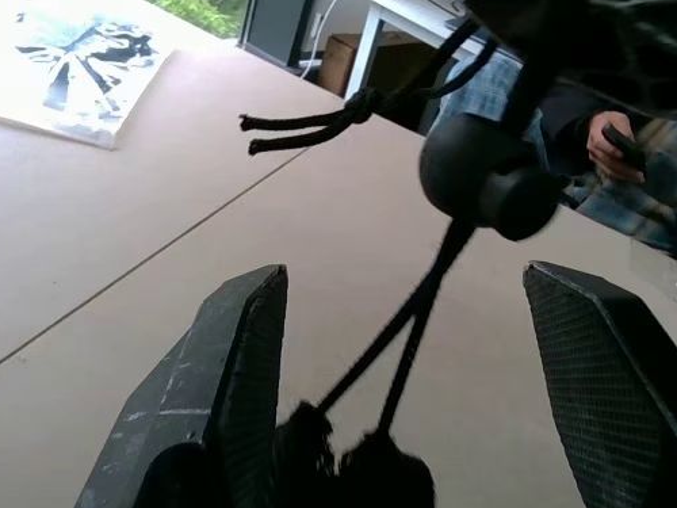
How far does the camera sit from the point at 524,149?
4.0in

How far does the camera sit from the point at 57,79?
18.0in

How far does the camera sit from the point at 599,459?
2.9in

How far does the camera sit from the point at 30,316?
10.5in

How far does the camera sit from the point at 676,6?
3.0in

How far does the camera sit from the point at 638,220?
33.7in

